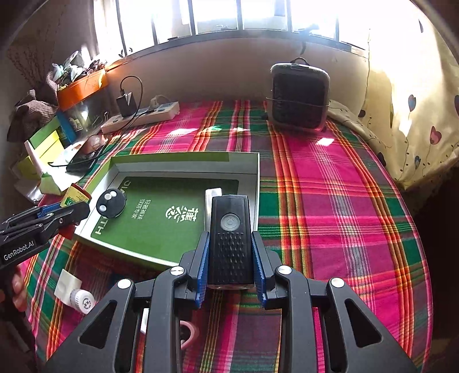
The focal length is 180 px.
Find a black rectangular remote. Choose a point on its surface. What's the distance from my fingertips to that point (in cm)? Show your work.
Where the fingertips would meet: at (229, 241), depth ≈ 12.9 cm
Black rectangular remote: at (230, 245), depth ≈ 10.7 cm
Ahead = object depth − fingertip depth = 10.7 − 12.9 = -2.2 cm
Right of the fingertips ≈ 0.0 cm
Down from the fingertips ≈ -0.3 cm
Distance = √(ahead² + right² + down²) = √((-2.2)² + 0.0² + (-0.3)²) = 2.2 cm
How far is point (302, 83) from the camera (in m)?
0.241
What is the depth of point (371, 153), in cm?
26.2
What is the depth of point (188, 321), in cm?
12.0
